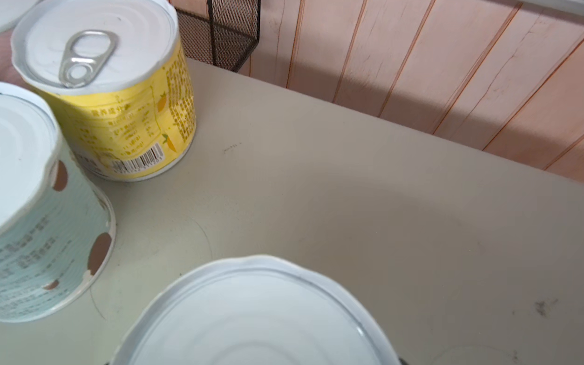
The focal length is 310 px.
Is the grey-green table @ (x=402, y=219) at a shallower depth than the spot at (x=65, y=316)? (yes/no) no
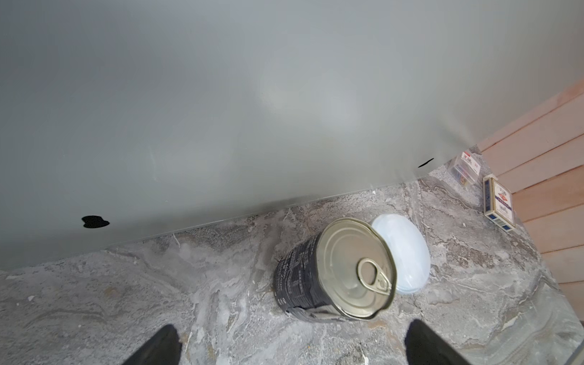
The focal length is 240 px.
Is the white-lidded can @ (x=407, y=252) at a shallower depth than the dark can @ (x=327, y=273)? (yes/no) no
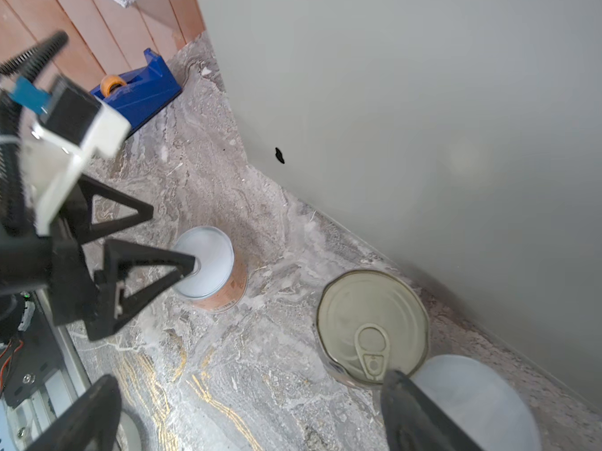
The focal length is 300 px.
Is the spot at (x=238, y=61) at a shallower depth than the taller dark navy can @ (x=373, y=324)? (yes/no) no
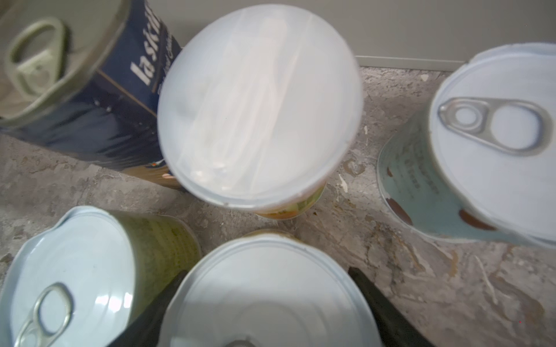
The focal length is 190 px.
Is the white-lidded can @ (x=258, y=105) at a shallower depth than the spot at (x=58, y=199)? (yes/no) yes
